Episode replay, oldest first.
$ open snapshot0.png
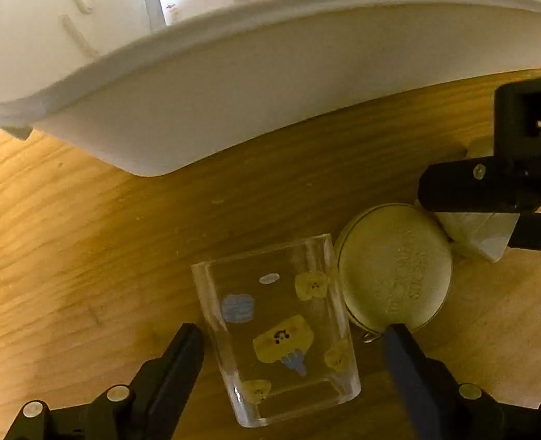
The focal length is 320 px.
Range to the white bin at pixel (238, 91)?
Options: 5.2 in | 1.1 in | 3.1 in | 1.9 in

3.1 in

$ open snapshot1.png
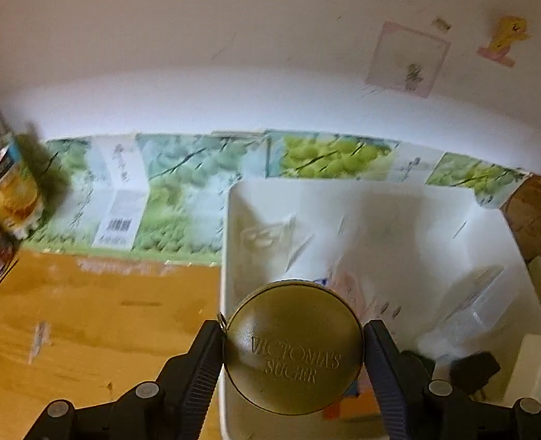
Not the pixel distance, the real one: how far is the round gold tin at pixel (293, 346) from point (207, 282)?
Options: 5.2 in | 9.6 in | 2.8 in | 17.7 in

9.6 in

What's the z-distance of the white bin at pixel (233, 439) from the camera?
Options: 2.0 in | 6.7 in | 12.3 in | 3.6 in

6.7 in

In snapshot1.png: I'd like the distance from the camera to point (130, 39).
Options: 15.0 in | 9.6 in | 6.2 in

9.6 in

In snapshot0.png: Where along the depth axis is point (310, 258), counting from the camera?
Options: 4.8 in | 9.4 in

4.8 in

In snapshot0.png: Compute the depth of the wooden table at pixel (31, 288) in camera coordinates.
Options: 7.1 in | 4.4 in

4.4 in

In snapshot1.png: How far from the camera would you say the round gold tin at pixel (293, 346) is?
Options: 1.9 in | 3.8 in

3.8 in

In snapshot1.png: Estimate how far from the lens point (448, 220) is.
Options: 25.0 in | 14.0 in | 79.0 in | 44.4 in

14.0 in

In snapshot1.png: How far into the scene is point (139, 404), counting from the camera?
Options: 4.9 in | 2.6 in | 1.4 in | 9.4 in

2.6 in

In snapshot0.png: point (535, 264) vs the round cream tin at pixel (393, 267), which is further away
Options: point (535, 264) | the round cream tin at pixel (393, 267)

point (535, 264)

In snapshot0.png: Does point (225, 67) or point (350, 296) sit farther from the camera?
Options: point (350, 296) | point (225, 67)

point (350, 296)

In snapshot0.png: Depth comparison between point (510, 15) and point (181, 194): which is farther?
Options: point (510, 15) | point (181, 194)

point (181, 194)

